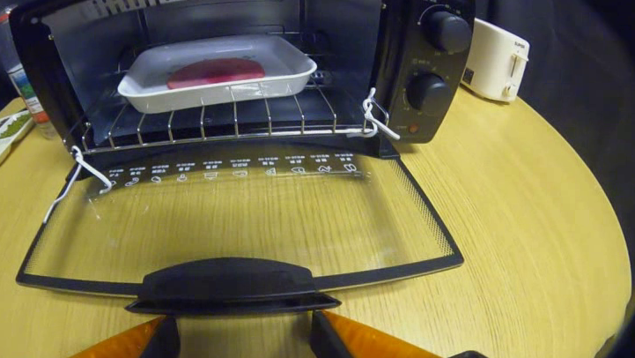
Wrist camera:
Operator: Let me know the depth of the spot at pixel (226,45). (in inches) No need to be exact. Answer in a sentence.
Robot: The depth of the spot at pixel (226,45) is 11in.
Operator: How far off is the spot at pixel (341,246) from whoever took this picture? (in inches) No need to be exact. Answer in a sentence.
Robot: The spot at pixel (341,246) appears at a camera distance of 8in.
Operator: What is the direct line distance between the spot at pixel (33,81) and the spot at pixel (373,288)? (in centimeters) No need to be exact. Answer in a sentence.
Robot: distance from the spot at pixel (33,81) to the spot at pixel (373,288) is roughly 29cm
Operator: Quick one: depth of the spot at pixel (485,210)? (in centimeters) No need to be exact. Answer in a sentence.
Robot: Looking through the camera, the spot at pixel (485,210) is about 24cm away.
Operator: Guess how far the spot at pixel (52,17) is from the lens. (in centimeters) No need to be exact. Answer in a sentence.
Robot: The camera is separated from the spot at pixel (52,17) by 10cm.
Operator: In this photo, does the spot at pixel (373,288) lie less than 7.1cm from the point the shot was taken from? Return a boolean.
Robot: False
